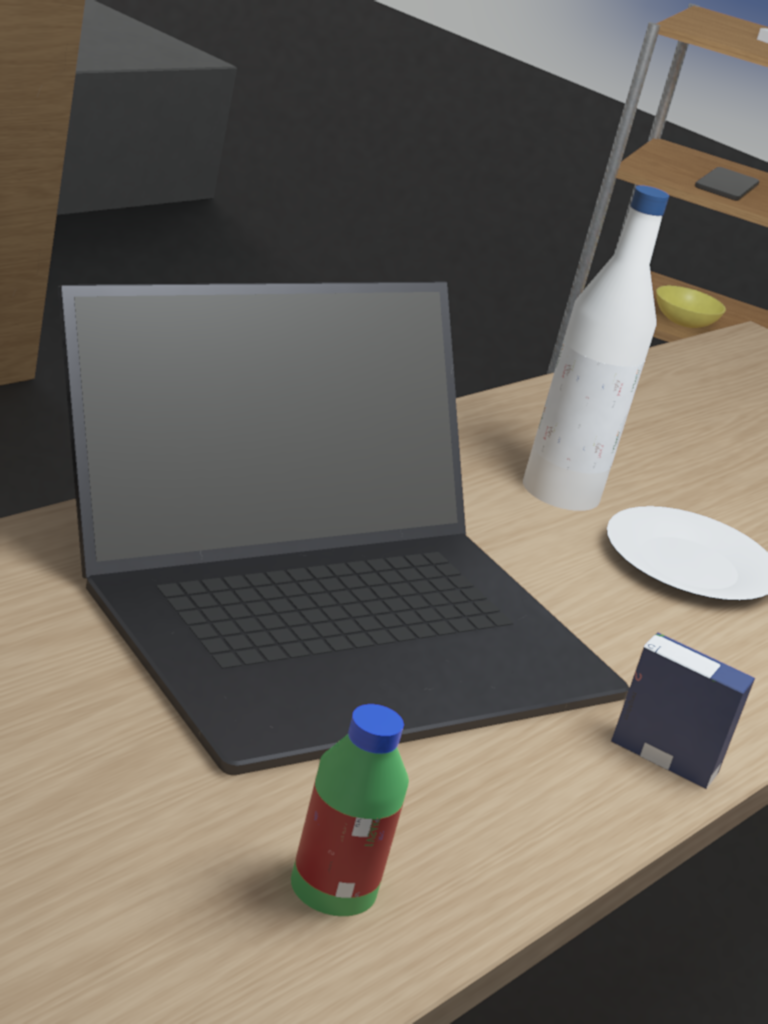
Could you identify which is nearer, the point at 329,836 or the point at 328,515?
the point at 329,836

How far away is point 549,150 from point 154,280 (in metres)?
2.155

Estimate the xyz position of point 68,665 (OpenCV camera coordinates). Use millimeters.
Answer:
(-221, 107, 1169)

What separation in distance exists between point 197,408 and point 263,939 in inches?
18.79

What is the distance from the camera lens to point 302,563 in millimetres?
1342

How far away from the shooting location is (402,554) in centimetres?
139.2

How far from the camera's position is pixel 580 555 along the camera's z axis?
1.489 meters

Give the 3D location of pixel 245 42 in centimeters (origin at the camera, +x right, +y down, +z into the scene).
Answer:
(-48.2, -163.4, 581.3)

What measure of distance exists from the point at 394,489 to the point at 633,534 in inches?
9.91

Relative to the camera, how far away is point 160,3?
238.39 inches

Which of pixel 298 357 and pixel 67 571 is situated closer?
pixel 67 571

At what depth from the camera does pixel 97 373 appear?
4.140 feet

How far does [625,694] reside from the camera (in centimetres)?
128.5

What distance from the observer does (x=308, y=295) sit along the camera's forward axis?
1367 mm

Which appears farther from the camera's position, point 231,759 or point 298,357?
point 298,357

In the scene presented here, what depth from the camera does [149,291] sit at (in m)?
1.288

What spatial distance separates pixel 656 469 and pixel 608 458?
15.4 centimetres
